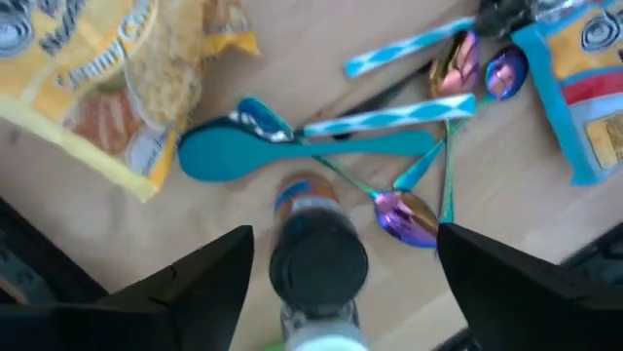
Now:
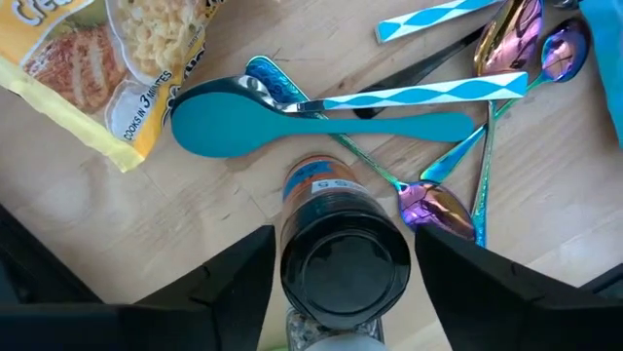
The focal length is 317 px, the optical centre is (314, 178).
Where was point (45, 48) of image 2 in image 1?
[78, 108]
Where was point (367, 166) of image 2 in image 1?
[346, 180]
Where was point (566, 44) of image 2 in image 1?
[506, 67]
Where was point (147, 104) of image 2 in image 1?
[159, 147]
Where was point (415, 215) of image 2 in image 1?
[389, 220]
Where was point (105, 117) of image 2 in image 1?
[126, 158]
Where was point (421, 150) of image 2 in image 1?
[392, 163]
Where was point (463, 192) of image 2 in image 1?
[432, 197]
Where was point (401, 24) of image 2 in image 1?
[365, 62]
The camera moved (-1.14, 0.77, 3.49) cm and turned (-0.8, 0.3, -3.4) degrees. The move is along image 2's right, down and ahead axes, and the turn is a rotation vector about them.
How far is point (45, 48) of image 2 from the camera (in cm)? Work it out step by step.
In image 1: (78, 108)
Lens distortion: small
Corrected for the turn = (78, 108) rotated by (0.8, -0.3, 3.4) degrees = (79, 89)
Parallax in y = 89 - 48 = 41 px
Pixels from centre = 89 - 178 = -89 px
Depth = (focal length × move down - pixels from centre × move ahead) / parallax = (317 × 0.77 - (-89) × 3.49) / 41 = (244.09 - (-310.61)) / 41 = 554.7 / 41 = 13.5 cm
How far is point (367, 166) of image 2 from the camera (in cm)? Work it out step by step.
In image 1: (346, 180)
Lens distortion: small
Corrected for the turn = (346, 180) rotated by (0.8, -0.3, 3.4) degrees = (344, 177)
Parallax in x = 344 - 367 = -23 px
Pixels from centre = 344 - 314 = 30 px
Depth = (focal length × move right - pixels from centre × move ahead) / parallax = (317 × (-1.14) - 30 × 3.49) / (-23) = (-361.38 - 104.7) / (-23) = -466.08 / (-23) = 20.3 cm
